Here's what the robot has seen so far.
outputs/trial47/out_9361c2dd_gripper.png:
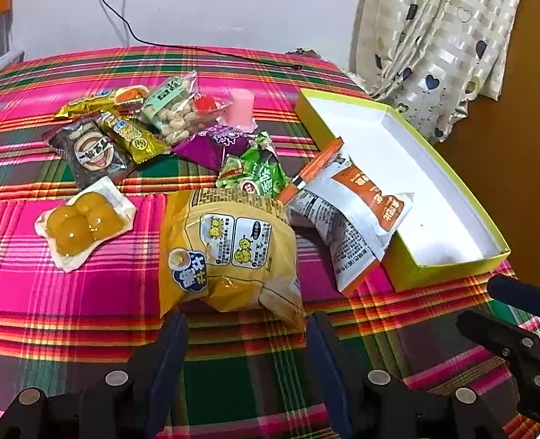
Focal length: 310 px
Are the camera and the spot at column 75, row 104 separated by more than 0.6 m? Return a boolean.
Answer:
false
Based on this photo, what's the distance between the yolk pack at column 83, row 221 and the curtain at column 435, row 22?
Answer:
about 0.960 m
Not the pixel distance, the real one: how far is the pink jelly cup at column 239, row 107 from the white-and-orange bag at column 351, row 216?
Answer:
about 0.191 m
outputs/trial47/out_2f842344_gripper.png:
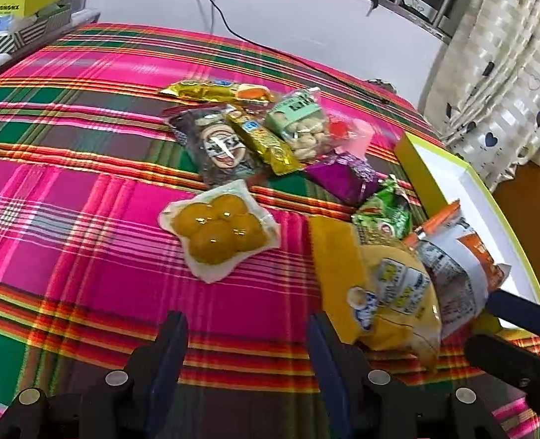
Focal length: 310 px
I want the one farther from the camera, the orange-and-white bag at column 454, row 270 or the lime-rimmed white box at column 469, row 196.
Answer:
the lime-rimmed white box
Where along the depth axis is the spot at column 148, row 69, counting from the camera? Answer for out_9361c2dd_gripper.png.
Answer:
about 0.433 m
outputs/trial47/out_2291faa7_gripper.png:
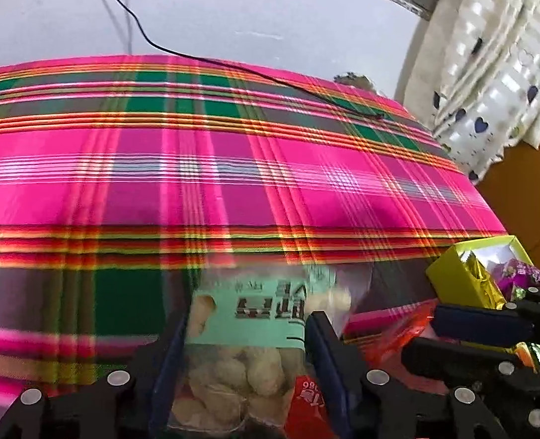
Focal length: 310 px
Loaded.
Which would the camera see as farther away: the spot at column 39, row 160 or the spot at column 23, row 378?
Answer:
the spot at column 39, row 160
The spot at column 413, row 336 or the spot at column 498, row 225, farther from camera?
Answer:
the spot at column 498, row 225
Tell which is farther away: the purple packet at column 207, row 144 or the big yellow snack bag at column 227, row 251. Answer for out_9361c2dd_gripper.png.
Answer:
the purple packet
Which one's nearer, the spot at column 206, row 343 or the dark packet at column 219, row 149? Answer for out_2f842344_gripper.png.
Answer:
the spot at column 206, row 343
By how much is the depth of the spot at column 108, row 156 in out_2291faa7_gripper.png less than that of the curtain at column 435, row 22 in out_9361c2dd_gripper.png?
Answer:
0.447 m
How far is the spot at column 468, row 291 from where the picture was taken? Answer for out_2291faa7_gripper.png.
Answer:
about 0.175 m
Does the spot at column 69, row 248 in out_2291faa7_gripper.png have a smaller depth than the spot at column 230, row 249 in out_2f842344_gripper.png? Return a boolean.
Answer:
true
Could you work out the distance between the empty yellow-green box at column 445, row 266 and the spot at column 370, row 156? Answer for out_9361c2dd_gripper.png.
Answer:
about 0.181 m
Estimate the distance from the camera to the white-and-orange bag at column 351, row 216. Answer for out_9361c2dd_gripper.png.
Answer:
about 0.187 m
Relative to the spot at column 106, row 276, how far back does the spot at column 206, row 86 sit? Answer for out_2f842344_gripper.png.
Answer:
about 0.144 m
